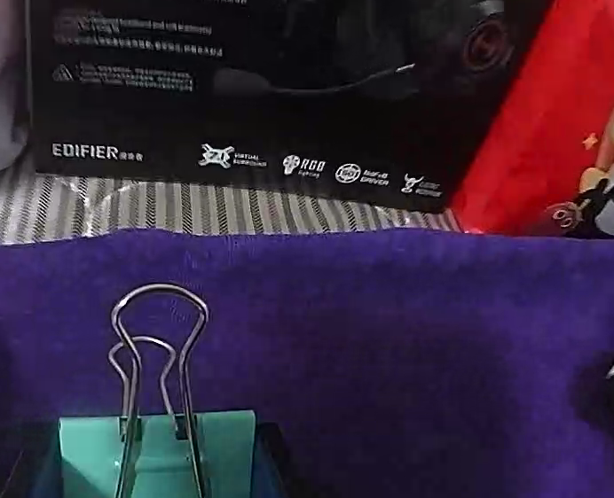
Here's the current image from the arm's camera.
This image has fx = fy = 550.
Q1. how far the teal binder clip at x=160, y=482 from the purple towel at x=386, y=358
Reply in plain English.
A1. roughly 12.2 centimeters

Q2. Guess how far the teal binder clip at x=160, y=482 is from the lens. Reply in plain English.
A2. Close to 10.0 centimeters.

Q3. Hey, which is nearer the camera, the spot at pixel x=437, y=233 or the spot at pixel x=431, y=466? Reply in plain English.
A3. the spot at pixel x=431, y=466

Q4. What's the depth of the purple towel at x=386, y=358 in this frame? Reply in plain English.
A4. Maybe 20.7 centimeters.

Q5. What's the 3D distance the spot at pixel x=431, y=466 to the spot at pixel x=437, y=233? Reply in plain English.
A5. The distance is about 9.0 centimeters.

